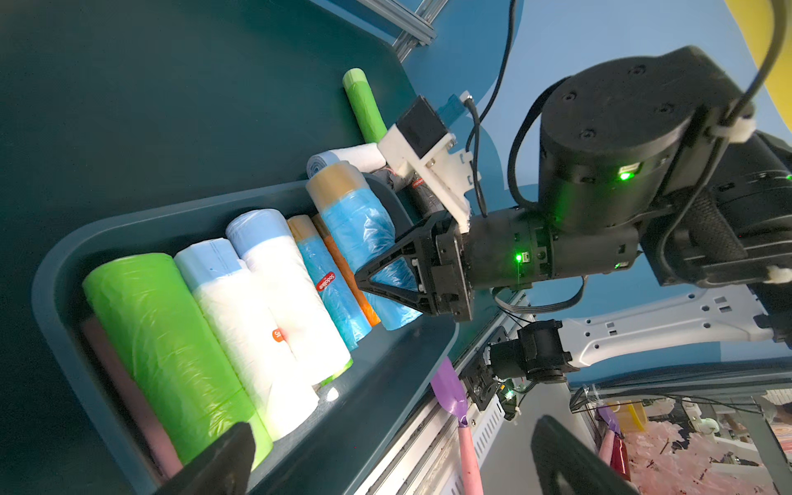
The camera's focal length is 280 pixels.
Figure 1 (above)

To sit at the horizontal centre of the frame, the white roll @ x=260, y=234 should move right.
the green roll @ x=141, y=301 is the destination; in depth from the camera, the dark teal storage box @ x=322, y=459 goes closer
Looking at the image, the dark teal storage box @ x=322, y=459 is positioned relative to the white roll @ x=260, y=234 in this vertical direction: down.
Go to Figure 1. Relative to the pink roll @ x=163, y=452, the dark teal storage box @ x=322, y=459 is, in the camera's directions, 8.1 cm right, 5.7 cm down and 8.2 cm forward.
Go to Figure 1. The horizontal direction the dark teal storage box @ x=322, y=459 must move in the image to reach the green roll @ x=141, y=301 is left.
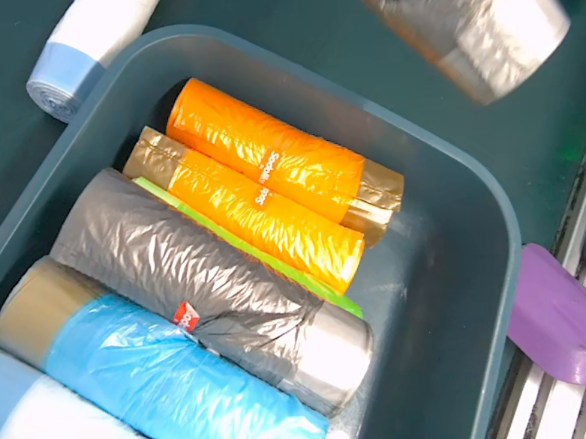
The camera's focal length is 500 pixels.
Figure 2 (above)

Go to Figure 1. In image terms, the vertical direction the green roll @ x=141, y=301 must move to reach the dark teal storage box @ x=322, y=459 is down.
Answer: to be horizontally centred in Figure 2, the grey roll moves right.
